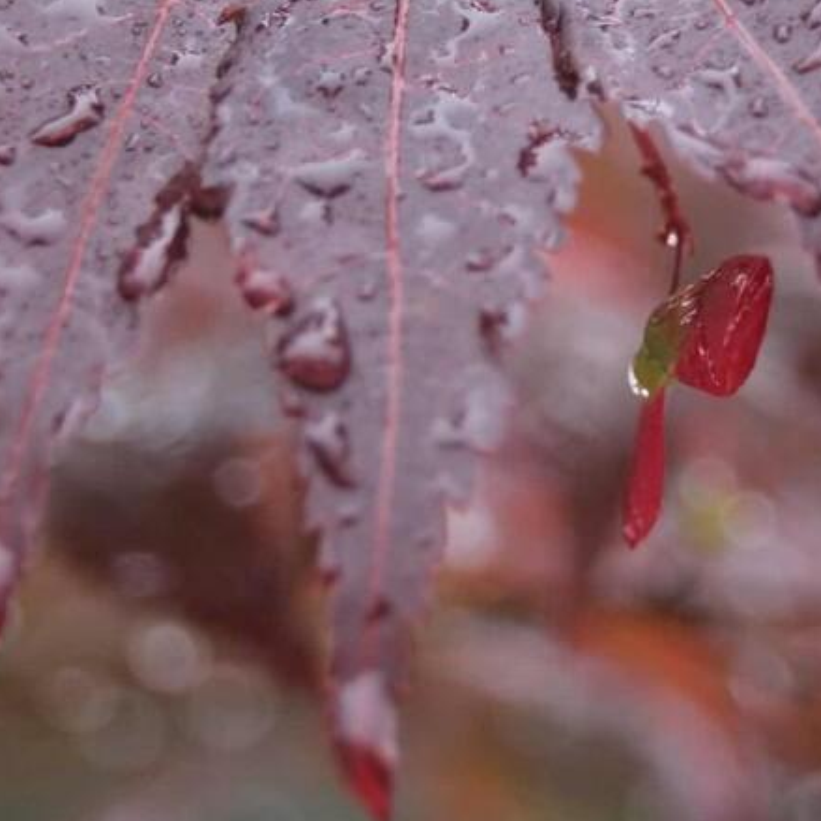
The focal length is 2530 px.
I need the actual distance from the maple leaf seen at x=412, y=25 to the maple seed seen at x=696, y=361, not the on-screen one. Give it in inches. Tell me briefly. Best guess: 0.9 inches.
